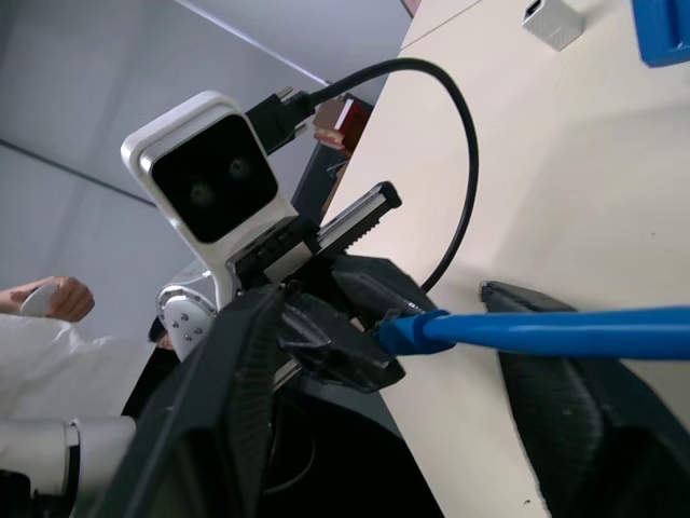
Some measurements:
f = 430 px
In this picture, how far from the camera is the point at (460, 499)? I need it in cm. Number only.
22.2
I want to know how far the point at (252, 270) is from the camera. I need it in cm. Number only.
16.5
In this image, is the point at (288, 262) over 24 cm away from the camera? (yes/no)
No.
What distance is the point at (177, 110) from the camera at? I need it in cm. Number only.
15.2
What distance separates the point at (252, 270) from the point at (288, 262)? I need it in cm. Number only.
1.4
Quick one: the point at (640, 385) or the point at (656, 116), which is farther out from the camera?
point at (656, 116)
How far off is the point at (650, 124) from whoever took this picture? I need it in cm. Number only.
21.0
